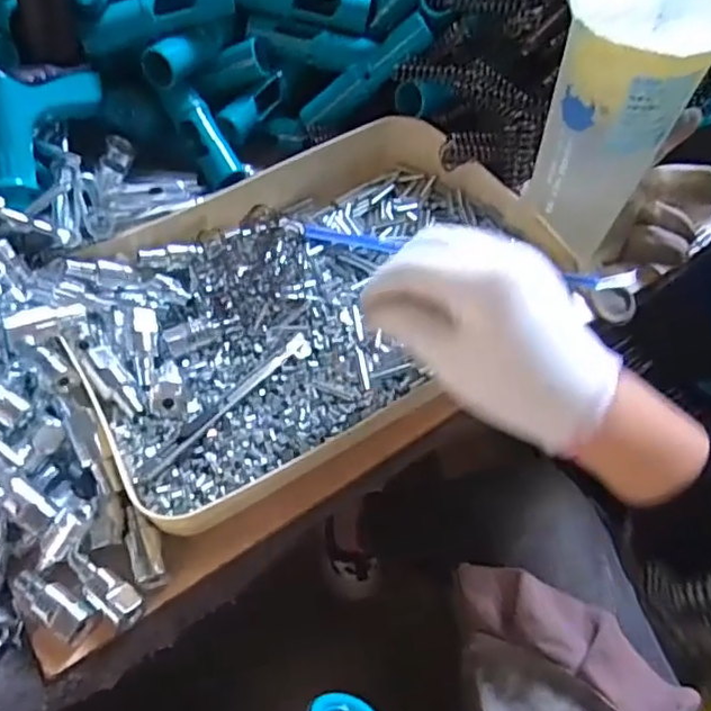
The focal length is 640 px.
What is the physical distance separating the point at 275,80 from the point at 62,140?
7.32 inches

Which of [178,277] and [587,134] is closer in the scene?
[587,134]

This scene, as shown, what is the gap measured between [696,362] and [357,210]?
22.83 inches

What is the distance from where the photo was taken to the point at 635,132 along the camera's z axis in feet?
1.263

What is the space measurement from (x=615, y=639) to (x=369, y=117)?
1.470 ft

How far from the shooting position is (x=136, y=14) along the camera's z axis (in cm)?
48.7

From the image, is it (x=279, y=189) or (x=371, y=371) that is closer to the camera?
(x=371, y=371)

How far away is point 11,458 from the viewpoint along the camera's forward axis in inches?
14.15

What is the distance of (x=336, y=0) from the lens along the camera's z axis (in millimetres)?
542

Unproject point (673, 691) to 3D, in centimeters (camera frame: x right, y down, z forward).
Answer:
(22.3, 23.6, 44.5)

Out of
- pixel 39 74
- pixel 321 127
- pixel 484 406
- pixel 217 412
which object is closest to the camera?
pixel 484 406

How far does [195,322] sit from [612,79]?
29.4 centimetres

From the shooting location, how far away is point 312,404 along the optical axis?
393 mm

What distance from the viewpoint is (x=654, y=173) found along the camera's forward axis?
1.570 feet

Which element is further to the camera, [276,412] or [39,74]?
[39,74]

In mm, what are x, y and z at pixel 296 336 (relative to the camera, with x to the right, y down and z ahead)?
(-40, -12, 427)

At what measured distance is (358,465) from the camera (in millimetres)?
401

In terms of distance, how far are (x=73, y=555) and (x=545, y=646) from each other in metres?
0.339

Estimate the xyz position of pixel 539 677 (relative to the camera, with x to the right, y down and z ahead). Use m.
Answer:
(0.138, 0.242, 0.471)

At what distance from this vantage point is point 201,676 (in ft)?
2.668

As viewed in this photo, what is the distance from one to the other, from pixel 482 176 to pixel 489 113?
0.157ft

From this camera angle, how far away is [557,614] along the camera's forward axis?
48.0 cm

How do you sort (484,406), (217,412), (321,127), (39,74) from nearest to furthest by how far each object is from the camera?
(484,406), (217,412), (39,74), (321,127)
